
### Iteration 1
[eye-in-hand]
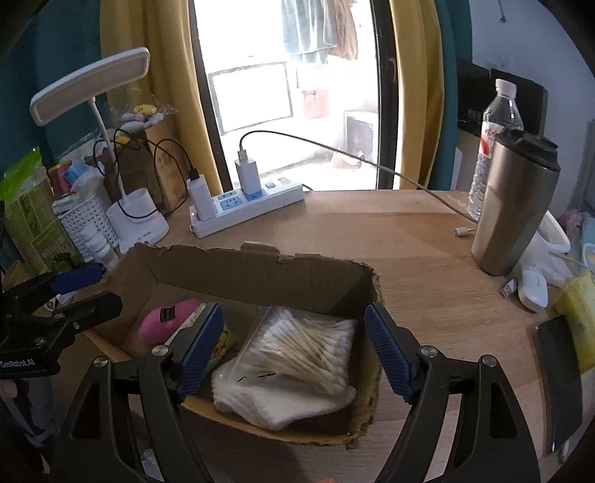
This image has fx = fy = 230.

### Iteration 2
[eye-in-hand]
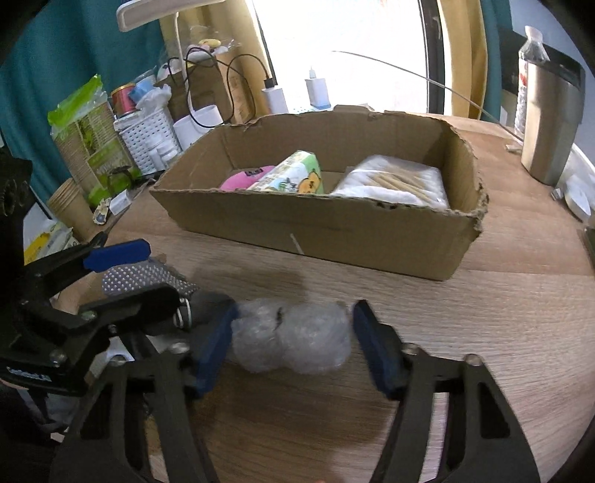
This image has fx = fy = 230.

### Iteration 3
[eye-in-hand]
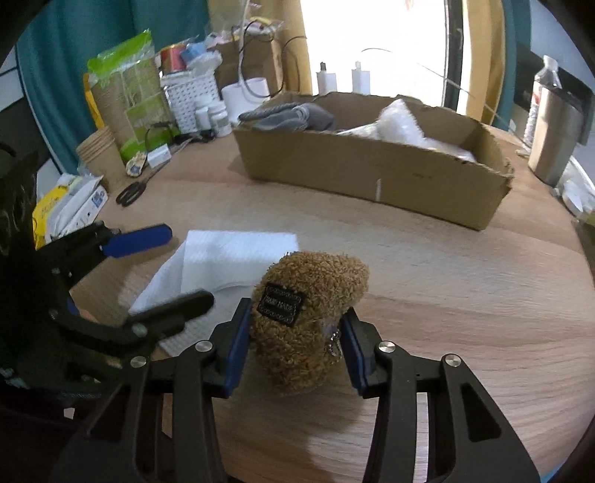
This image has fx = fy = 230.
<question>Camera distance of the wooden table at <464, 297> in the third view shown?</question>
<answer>Roughly 131 mm</answer>
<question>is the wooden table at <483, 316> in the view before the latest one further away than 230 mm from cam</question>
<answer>Nope</answer>
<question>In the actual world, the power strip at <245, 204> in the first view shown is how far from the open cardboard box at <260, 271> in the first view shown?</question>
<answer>Roughly 176 mm</answer>
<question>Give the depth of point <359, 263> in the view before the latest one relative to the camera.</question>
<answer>Roughly 156 mm</answer>
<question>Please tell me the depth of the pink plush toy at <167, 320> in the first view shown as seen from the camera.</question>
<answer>Roughly 182 mm</answer>
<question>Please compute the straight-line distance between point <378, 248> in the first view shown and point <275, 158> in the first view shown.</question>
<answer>Roughly 1835 mm</answer>
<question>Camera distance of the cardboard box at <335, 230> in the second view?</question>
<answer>Roughly 130 mm</answer>
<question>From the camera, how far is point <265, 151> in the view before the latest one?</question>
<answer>Roughly 251 mm</answer>
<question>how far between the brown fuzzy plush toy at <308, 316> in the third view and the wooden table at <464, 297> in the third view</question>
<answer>Roughly 124 mm</answer>
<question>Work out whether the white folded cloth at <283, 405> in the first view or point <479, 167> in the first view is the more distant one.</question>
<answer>Point <479, 167> in the first view</answer>
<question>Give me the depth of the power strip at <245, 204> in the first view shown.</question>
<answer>Roughly 345 mm</answer>
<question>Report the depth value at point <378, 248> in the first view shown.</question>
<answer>Roughly 274 mm</answer>
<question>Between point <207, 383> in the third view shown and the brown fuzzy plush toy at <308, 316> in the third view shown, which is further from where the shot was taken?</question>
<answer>The brown fuzzy plush toy at <308, 316> in the third view shown</answer>
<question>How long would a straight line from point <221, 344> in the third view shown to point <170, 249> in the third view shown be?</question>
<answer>Roughly 158 mm</answer>
